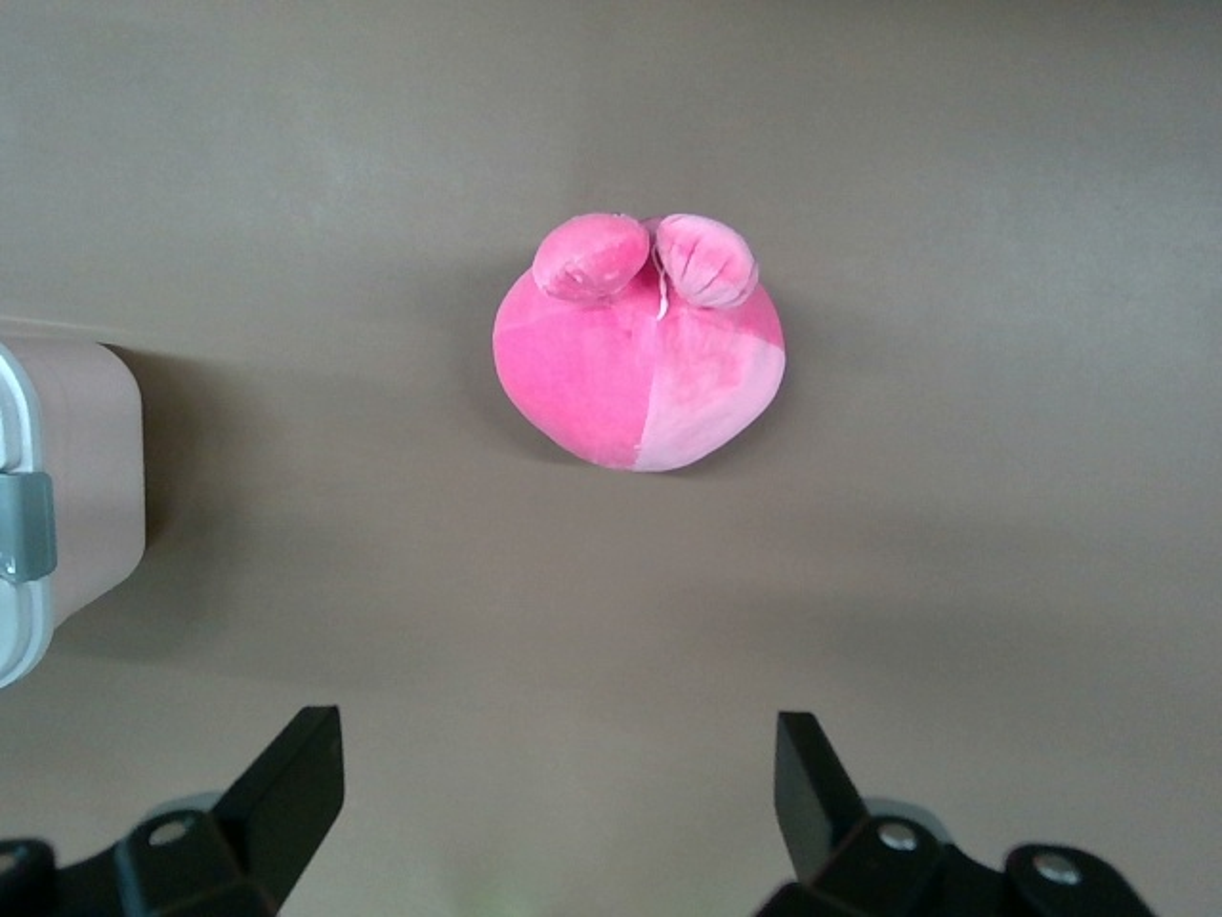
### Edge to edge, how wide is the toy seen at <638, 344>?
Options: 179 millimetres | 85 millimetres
179 millimetres

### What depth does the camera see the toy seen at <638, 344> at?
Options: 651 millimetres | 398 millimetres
398 millimetres

